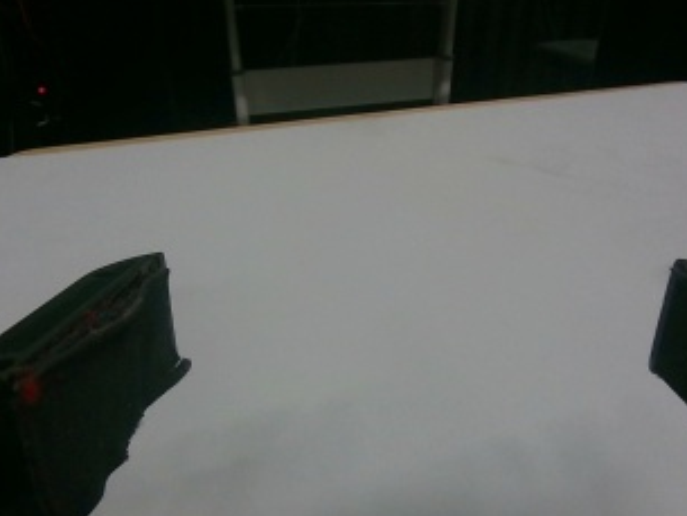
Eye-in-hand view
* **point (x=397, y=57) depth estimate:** 1.62 m
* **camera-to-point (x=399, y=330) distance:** 0.19 m
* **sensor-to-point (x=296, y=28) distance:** 1.48 m
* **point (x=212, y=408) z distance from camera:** 0.16 m
